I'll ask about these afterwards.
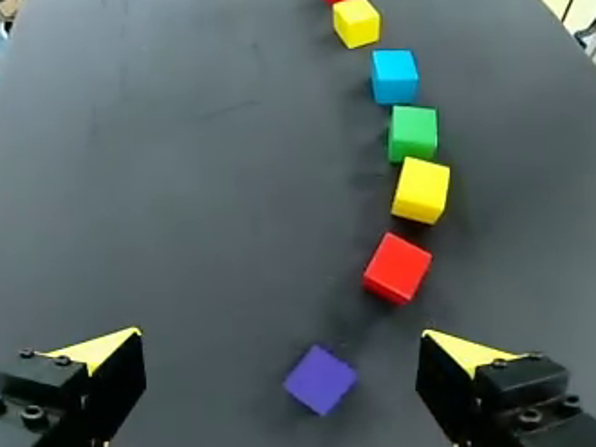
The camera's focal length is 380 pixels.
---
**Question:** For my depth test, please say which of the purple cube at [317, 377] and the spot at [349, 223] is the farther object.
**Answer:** spot at [349, 223]

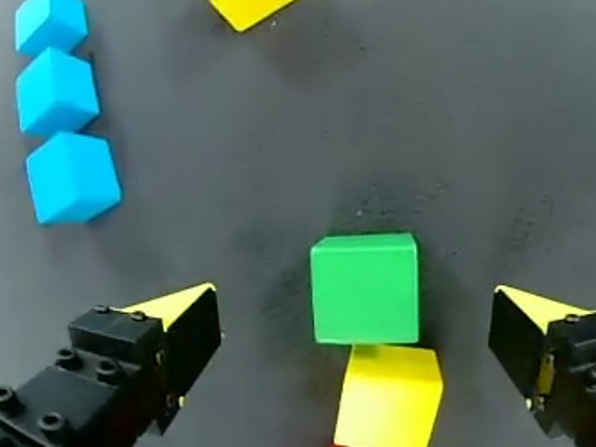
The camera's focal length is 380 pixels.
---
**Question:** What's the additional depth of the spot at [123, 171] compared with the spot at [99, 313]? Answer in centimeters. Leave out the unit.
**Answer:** 7.4

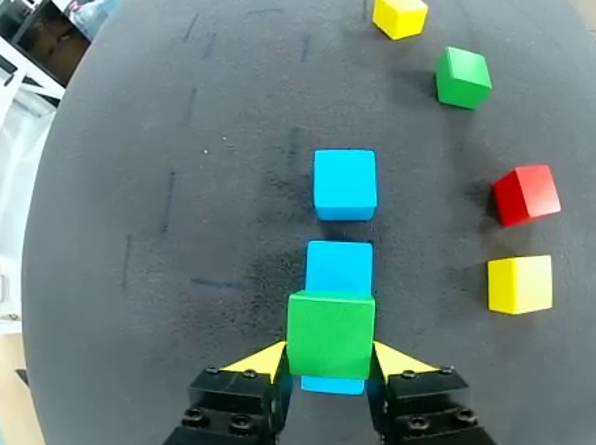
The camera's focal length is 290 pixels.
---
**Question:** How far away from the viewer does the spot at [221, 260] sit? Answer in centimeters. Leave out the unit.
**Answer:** 17.0

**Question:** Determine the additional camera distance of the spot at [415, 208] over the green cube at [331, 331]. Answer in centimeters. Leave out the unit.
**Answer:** 6.6

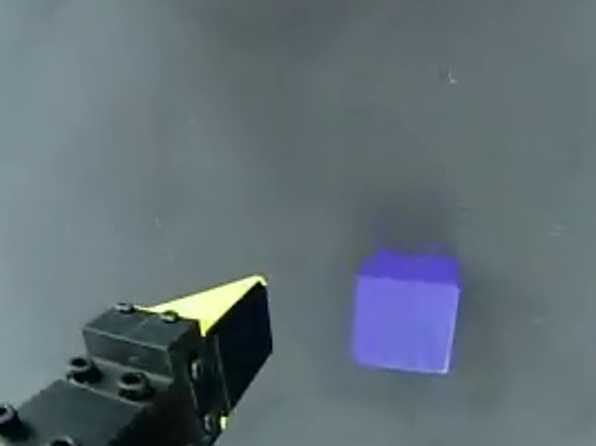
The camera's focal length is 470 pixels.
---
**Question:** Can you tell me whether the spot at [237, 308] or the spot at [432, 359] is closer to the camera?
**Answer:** spot at [237, 308]

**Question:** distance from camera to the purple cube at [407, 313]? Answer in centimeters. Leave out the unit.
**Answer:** 13.6

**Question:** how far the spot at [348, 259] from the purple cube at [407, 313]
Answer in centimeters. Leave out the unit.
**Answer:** 3.9

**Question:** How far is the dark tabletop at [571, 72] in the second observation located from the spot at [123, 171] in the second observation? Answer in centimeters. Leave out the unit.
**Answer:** 19.4

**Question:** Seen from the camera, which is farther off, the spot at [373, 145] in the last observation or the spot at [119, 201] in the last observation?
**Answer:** spot at [119, 201] in the last observation

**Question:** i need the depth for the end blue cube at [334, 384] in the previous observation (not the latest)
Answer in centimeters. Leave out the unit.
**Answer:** 11.9

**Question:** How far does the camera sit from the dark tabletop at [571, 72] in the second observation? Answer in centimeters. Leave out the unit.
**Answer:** 10.8

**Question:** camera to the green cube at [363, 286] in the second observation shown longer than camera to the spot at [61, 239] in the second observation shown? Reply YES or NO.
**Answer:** NO

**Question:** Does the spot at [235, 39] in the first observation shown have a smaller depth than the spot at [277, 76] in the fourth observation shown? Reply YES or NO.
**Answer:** NO

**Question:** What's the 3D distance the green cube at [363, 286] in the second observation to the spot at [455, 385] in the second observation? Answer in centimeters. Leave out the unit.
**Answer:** 6.6

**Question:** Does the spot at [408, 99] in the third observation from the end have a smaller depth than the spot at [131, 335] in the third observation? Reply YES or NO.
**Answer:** YES

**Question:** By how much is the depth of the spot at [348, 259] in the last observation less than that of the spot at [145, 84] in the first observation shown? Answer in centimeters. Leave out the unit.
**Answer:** 15.0

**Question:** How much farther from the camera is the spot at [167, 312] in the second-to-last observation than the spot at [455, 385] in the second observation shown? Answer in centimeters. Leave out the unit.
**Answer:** 3.9

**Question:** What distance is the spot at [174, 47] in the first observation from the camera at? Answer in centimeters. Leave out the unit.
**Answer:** 33.2

